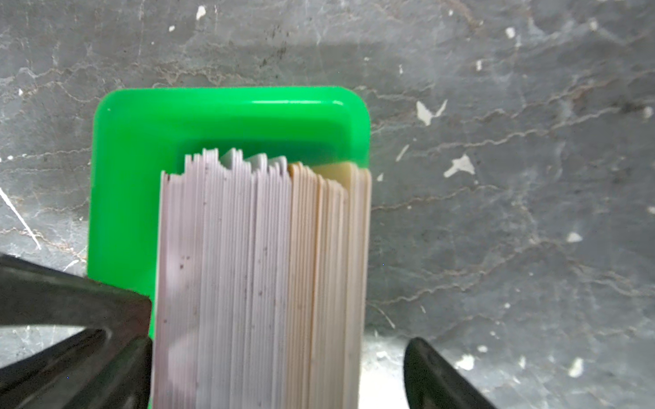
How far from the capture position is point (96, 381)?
6.9 cm

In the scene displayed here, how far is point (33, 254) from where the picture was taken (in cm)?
14.1

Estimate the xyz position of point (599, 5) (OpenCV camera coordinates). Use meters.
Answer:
(0.100, -0.070, 0.123)

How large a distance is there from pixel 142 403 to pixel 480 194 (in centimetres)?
13.5

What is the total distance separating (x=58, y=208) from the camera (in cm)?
13.9

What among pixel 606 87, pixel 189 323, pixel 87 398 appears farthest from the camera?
pixel 606 87

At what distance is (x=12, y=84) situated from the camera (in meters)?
0.137

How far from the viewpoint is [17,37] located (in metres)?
0.135

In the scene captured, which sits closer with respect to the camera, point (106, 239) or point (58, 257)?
point (106, 239)

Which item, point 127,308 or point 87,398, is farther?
point 127,308

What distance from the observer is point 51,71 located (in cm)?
13.5

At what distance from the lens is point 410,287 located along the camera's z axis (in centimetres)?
13.2

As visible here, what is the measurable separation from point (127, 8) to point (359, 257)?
0.160m

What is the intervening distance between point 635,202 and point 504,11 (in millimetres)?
81

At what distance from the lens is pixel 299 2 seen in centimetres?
12.8

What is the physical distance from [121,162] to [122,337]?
0.058 meters

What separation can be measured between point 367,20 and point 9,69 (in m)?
0.194

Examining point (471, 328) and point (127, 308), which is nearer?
point (127, 308)

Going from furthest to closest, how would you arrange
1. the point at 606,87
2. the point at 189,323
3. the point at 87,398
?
1. the point at 606,87
2. the point at 189,323
3. the point at 87,398

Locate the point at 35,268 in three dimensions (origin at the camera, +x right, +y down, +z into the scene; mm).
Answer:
(-80, 17, 72)

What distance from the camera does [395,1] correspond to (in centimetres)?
12.6

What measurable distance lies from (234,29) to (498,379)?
17.8cm

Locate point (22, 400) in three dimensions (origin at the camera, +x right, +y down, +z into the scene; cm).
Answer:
(-8.1, 4.9, 7.1)
